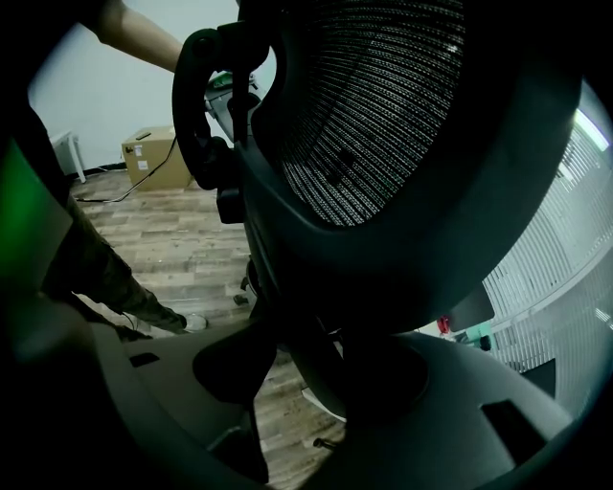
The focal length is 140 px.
In terms of depth, which comes first from the camera: the spot at pixel 213,221 or the spot at pixel 188,306?
the spot at pixel 188,306
In terms of depth, which comes first from the camera: the spot at pixel 223,321 or the spot at pixel 191,236?
the spot at pixel 223,321
In terms of depth, which comes first from the camera: the spot at pixel 245,251 or the spot at pixel 187,273?
the spot at pixel 187,273
Could you estimate how far the spot at pixel 212,253 is from the camera?
102.3 cm
What's the length of the vector from the spot at pixel 245,251 to the spot at pixel 213,221?
43.6 cm
